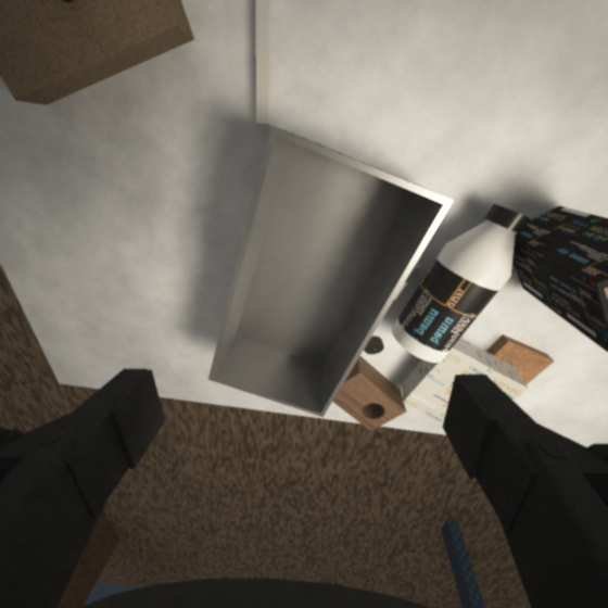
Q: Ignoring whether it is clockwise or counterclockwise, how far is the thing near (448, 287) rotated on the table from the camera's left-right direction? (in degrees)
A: 70
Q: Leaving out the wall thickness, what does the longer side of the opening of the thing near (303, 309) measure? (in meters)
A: 0.228
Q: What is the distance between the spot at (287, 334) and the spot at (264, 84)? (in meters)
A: 0.248
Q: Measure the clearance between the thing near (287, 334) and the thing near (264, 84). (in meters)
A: 0.018
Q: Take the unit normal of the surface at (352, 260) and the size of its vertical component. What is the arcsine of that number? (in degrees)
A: 90
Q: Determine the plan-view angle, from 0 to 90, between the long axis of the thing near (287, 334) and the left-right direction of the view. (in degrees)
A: 70
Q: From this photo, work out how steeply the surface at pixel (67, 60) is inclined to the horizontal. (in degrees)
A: 0
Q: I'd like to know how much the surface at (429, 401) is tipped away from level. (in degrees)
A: 13
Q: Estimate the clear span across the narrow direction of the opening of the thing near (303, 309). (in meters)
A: 0.119
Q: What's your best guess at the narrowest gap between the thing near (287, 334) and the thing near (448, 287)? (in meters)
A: 0.039
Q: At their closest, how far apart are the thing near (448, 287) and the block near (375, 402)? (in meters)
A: 0.062
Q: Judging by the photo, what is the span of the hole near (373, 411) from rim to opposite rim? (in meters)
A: 0.029
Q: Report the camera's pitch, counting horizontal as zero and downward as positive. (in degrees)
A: 60
